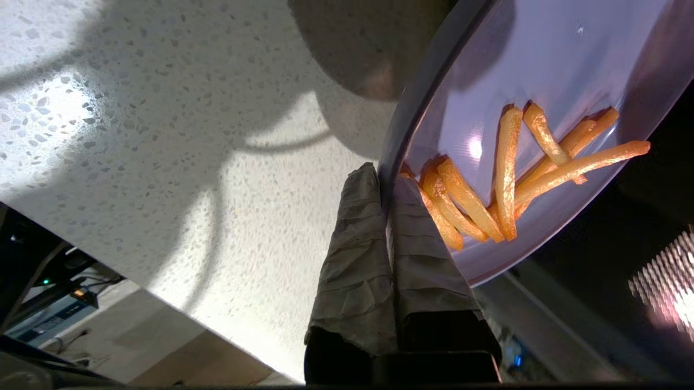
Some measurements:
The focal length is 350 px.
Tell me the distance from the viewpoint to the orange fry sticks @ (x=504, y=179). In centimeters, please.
17.1 centimeters
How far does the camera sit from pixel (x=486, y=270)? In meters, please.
0.217 meters
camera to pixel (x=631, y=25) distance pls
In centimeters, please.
16.1 centimeters
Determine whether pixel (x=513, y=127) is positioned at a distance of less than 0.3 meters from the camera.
yes
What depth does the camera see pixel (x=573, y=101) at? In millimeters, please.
177 millimeters
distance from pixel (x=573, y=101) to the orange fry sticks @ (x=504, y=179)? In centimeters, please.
5.5 centimeters
